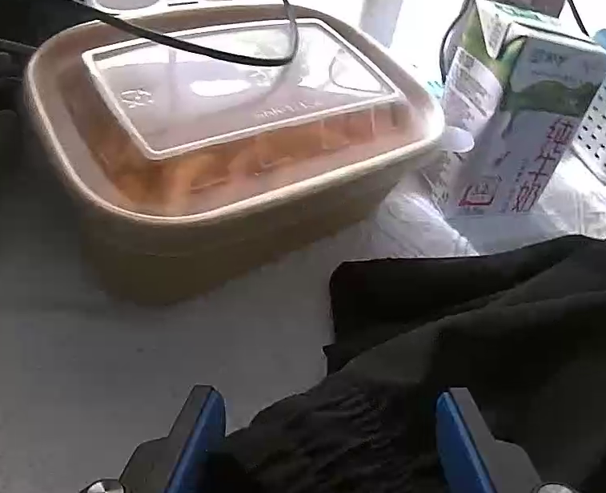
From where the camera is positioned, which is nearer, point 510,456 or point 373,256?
point 510,456

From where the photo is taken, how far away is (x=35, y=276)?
0.178m

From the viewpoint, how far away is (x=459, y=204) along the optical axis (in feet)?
0.796

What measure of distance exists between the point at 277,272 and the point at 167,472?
0.415 ft

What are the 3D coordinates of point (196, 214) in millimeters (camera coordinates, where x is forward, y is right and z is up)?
(137, -30, 9)

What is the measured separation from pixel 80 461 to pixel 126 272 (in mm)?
65

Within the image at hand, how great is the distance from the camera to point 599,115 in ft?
0.975

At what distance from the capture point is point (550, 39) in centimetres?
17.9

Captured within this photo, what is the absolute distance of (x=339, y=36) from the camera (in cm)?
22.1

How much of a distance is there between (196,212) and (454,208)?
0.151 metres

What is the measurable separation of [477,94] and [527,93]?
2.4 cm

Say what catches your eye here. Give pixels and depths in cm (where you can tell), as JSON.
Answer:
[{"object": "tan food box", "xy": [224, 146], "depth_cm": 15.6}, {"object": "milk carton", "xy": [520, 122], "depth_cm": 21.0}, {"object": "black pants", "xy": [536, 386]}]

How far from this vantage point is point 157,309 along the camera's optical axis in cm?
18.0

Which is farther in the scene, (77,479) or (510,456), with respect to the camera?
(77,479)

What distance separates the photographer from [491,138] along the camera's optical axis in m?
0.213

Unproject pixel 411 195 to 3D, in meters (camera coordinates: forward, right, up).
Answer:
(0.254, 0.056, 0.027)

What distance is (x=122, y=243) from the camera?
137 millimetres

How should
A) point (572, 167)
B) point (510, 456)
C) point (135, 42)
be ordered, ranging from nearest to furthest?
point (510, 456) < point (135, 42) < point (572, 167)
